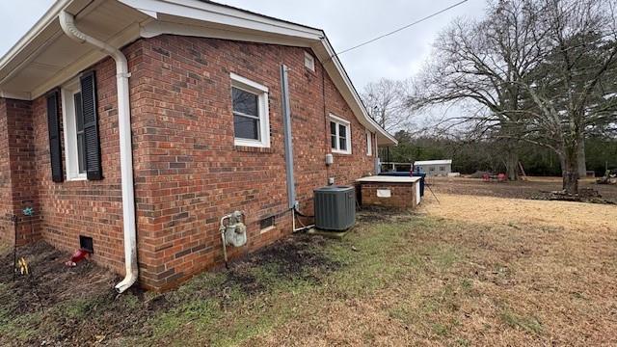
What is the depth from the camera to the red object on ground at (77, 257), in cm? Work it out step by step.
Opposite edges: (86, 249), (70, 266)
Physical size across the view: about 32.4 cm
Size in pixels = sqrt((86 - 70)^2 + (266 - 249)^2) = 23 px
Focal length: about 270 px
Distance = focal length * physical size / size in pixels = 270 * 32.4 / 23 = 380.3 cm
